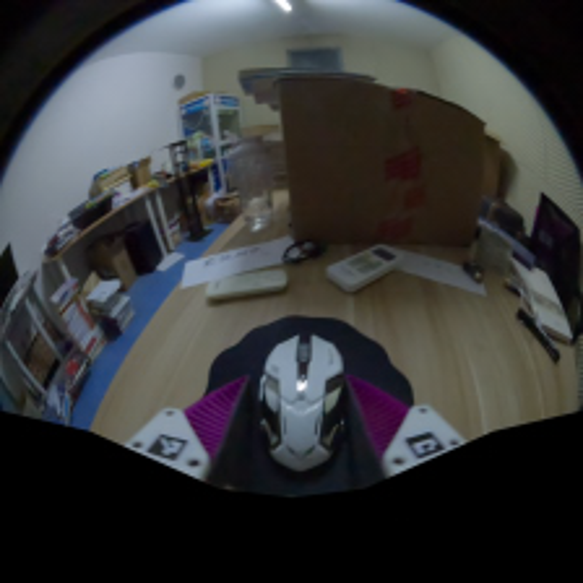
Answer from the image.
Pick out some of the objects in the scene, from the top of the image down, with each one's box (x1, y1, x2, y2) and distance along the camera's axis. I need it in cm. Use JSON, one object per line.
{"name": "cardboard box", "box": [278, 78, 487, 245], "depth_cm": 31.6}
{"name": "clear plastic bottle", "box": [226, 138, 273, 232], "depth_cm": 42.9}
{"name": "cardboard box", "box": [128, 156, 151, 190], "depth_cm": 165.0}
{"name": "white paper sheet", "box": [182, 237, 294, 289], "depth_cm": 41.4}
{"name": "cardboard box", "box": [86, 237, 138, 292], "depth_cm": 143.5}
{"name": "white remote control", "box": [325, 245, 401, 292], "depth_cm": 32.0}
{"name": "white paper sheet", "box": [396, 250, 487, 297], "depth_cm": 32.7}
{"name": "white remote control", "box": [206, 271, 286, 299], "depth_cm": 32.5}

